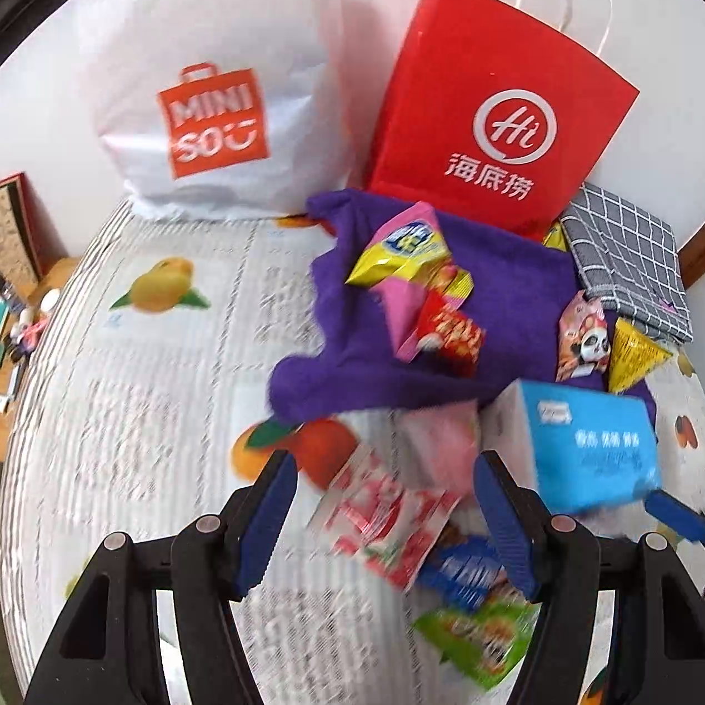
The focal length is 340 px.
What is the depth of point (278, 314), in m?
0.25
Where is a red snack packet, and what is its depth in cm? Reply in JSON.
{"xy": [445, 332], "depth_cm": 23.8}
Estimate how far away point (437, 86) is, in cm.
21.6
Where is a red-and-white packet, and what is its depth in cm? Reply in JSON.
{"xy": [383, 523], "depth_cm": 17.9}
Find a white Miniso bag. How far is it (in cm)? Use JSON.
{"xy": [204, 141], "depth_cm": 20.7}
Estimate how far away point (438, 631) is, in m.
0.16
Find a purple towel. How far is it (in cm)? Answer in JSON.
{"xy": [525, 282], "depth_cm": 35.9}
